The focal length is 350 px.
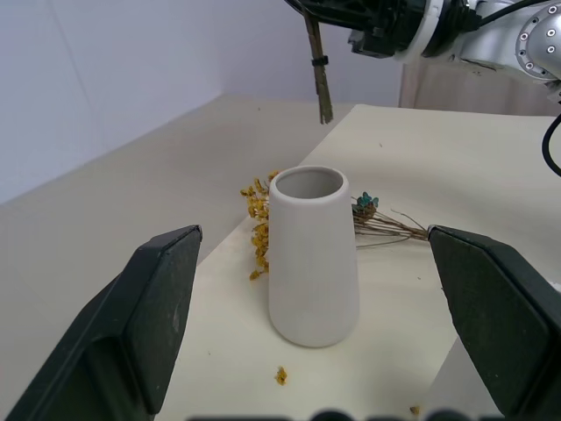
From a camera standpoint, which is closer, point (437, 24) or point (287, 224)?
point (287, 224)

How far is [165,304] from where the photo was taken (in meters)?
0.074

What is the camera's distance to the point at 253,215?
370 mm

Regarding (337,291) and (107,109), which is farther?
(107,109)

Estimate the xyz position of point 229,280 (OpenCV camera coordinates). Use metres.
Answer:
(-0.054, 0.070, 0.360)

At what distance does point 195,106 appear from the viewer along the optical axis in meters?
0.854

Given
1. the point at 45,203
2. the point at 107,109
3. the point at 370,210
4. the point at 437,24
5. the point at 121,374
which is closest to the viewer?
the point at 121,374

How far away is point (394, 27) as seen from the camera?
0.897 ft

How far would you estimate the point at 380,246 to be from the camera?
38.0 cm

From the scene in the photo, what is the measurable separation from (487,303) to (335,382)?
0.216m

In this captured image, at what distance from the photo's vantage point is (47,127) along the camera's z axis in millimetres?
571

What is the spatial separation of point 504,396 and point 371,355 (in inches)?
8.70

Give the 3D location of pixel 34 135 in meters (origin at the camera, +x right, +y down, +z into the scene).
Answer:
(-0.406, -0.128, 0.555)

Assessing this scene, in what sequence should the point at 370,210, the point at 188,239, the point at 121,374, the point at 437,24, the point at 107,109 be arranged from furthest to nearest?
the point at 107,109 > the point at 370,210 > the point at 437,24 > the point at 188,239 > the point at 121,374

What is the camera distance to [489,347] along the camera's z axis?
0.242ft

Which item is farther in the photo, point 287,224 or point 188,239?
point 287,224

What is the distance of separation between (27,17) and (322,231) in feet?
1.939

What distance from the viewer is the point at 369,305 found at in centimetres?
31.5

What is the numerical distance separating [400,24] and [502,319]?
0.271 metres

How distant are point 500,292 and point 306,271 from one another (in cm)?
17.8

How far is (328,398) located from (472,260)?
0.695 ft

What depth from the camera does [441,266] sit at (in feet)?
0.314

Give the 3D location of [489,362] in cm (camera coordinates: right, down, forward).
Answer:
(4.5, 3.3, 7.4)
